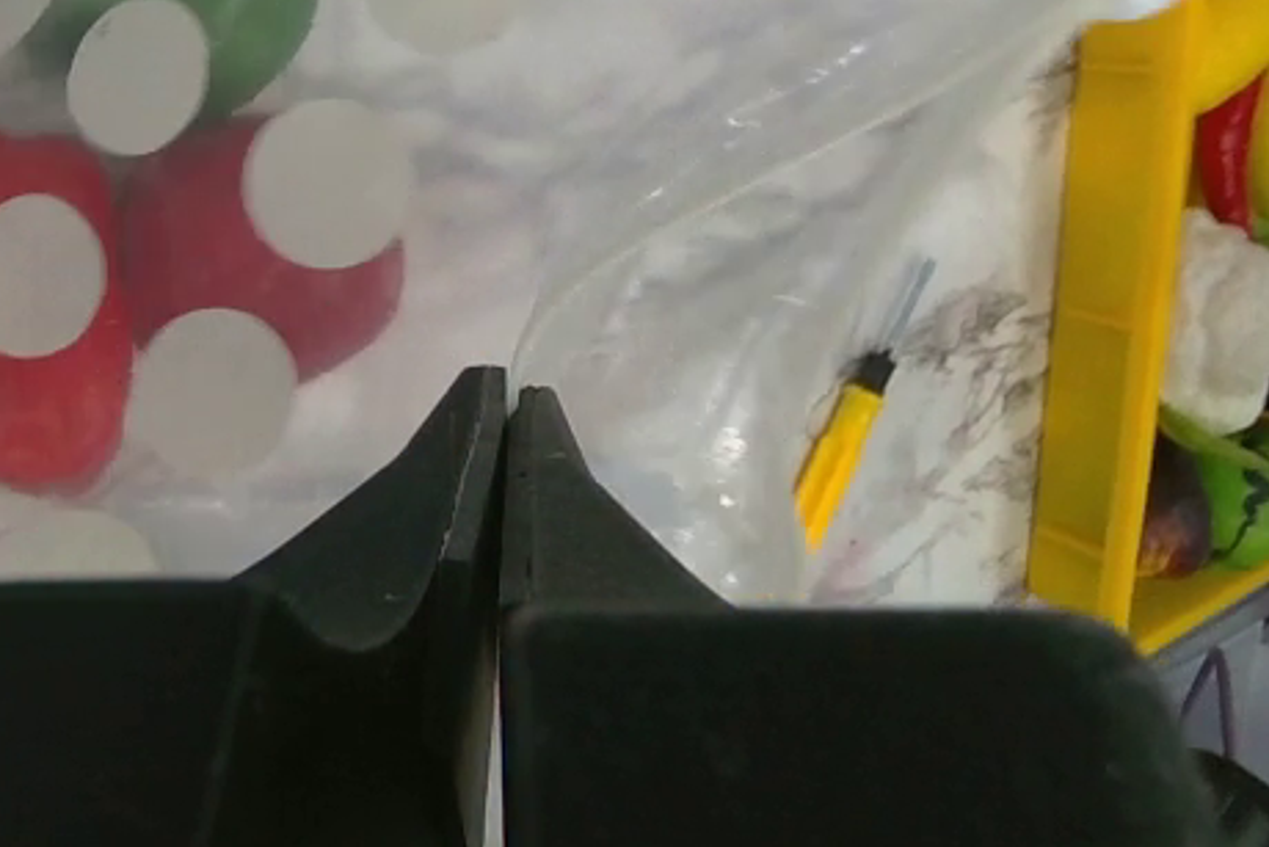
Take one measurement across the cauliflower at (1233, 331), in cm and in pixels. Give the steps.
Actual size ≈ 9.9 cm
Edge pixels: (1221, 435), (1245, 234)
Apparent size = √((1245 − 1221)² + (435 − 234)²) = 202 px
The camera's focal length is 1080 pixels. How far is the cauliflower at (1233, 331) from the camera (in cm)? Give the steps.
Depth = focal length × actual size / apparent size = 1080 × 9.9 / 202 = 52.9 cm
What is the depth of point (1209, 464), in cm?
57.6
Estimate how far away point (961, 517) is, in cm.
55.9
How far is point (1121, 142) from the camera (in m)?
0.512
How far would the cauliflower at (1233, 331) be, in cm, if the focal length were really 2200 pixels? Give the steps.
Depth = focal length × actual size / apparent size = 2200 × 9.9 / 202 = 107.8 cm
